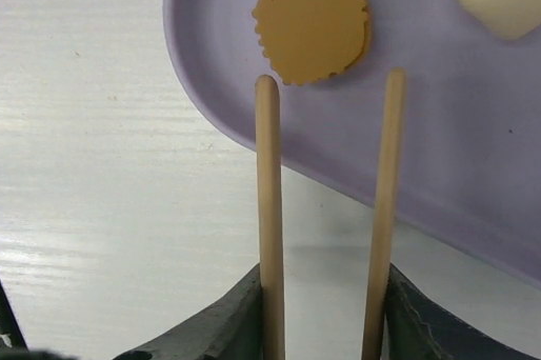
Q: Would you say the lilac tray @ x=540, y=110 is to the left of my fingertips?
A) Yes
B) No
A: B)
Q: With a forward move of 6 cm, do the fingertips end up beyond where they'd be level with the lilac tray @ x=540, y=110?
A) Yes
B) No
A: A)
